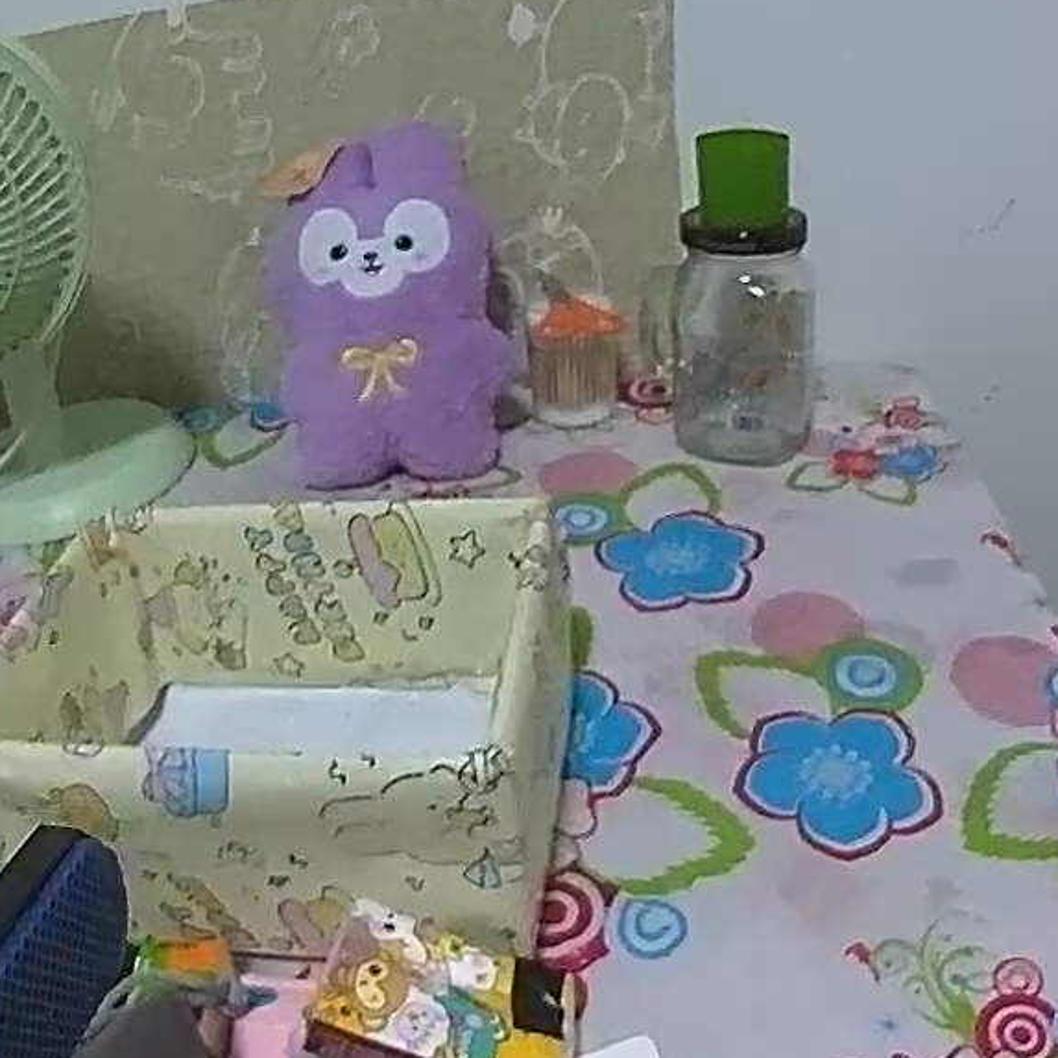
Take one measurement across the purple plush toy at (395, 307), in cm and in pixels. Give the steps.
Physical size ≈ 13.2 cm
Edge pixels: (273, 323), (490, 295)
Apparent size = √((490 - 273)² + (323 - 295)²) = 219 px
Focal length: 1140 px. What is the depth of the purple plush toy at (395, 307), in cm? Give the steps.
Depth = focal length × physical size / apparent size = 1140 × 13.2 / 219 = 68.7 cm
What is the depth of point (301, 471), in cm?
67.1
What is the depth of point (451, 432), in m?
0.654
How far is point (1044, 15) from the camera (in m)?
0.655
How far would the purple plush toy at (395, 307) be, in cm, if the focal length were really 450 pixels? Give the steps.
Depth = focal length × physical size / apparent size = 450 × 13.2 / 219 = 27.1 cm
